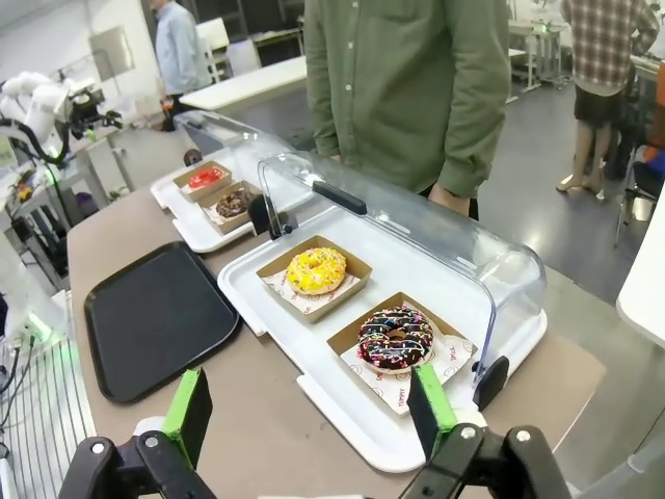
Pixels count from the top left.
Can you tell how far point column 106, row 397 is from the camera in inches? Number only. 18.3
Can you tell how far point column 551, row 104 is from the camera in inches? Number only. 125.2
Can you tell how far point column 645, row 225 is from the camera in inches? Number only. 63.7
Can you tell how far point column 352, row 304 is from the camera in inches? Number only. 21.5
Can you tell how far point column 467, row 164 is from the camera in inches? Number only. 23.7
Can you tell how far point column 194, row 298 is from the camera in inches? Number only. 24.4
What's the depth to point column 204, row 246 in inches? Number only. 27.3
